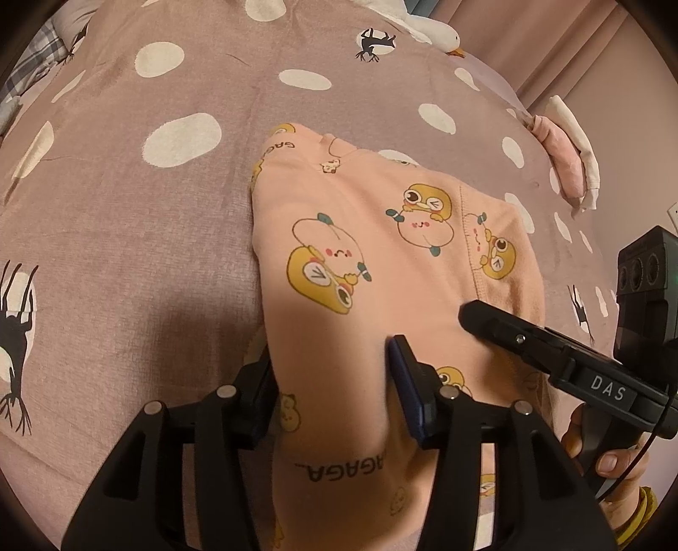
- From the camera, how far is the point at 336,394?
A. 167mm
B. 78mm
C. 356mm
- B
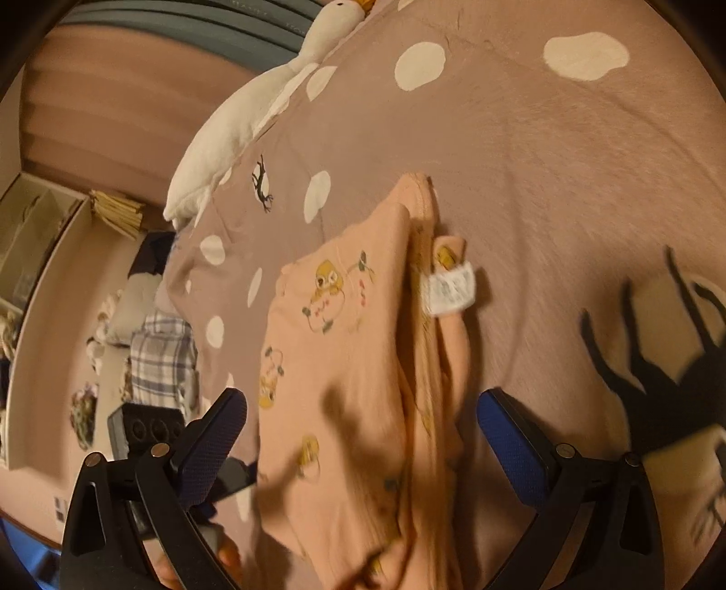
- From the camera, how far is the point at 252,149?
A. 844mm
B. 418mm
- B
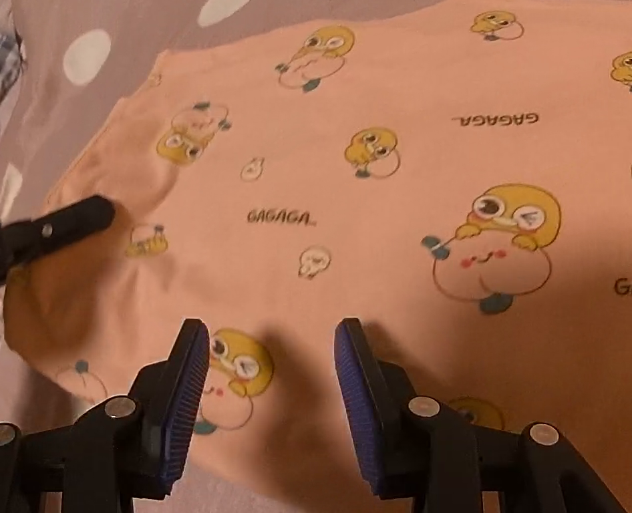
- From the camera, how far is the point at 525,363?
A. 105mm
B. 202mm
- A
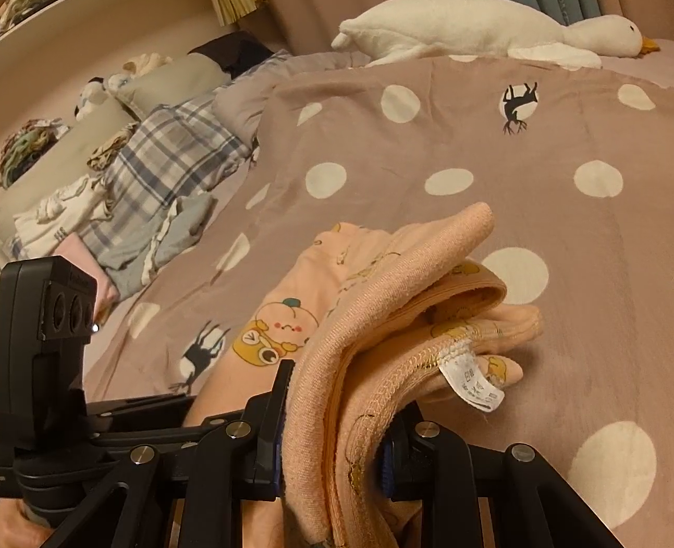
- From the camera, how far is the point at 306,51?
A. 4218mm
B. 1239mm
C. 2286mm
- B
